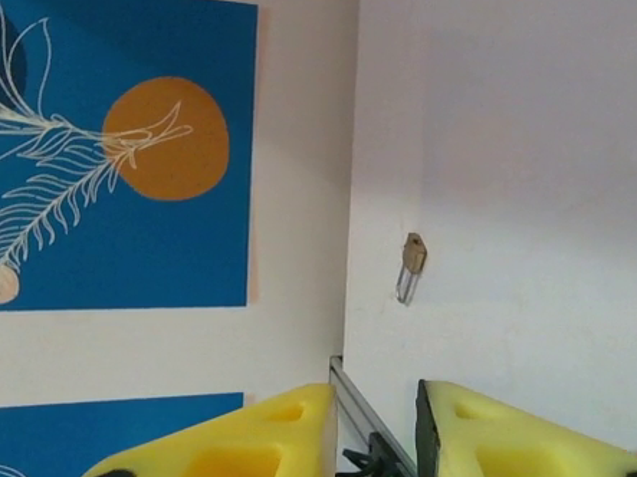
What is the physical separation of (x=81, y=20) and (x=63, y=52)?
44 mm

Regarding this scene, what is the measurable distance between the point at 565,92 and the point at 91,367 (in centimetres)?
67.2

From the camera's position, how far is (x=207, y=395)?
0.799m

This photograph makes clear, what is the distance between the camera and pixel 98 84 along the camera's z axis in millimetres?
721

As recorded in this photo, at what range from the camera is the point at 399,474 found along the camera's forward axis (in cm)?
53.5

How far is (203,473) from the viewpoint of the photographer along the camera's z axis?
0.243ft

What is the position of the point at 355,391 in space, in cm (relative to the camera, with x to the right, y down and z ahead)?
(4.8, 19.0, 71.4)

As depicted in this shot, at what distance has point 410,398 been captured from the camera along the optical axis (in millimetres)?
543

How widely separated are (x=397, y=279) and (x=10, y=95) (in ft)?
1.685

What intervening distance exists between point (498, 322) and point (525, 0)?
0.713 ft

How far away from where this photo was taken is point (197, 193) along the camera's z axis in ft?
2.498

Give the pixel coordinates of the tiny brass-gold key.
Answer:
(411, 263)

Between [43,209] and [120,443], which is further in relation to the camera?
[120,443]

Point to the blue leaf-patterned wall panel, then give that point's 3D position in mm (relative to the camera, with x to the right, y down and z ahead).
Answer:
(86, 151), at (-287, -110, 728)

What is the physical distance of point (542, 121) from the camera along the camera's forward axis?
1.094 ft

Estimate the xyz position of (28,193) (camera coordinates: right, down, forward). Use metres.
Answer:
(-0.353, -0.056, 0.720)

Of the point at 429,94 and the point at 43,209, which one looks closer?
the point at 429,94

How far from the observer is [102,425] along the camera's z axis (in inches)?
30.45

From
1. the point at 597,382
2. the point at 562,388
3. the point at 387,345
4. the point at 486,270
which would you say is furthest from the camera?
the point at 387,345
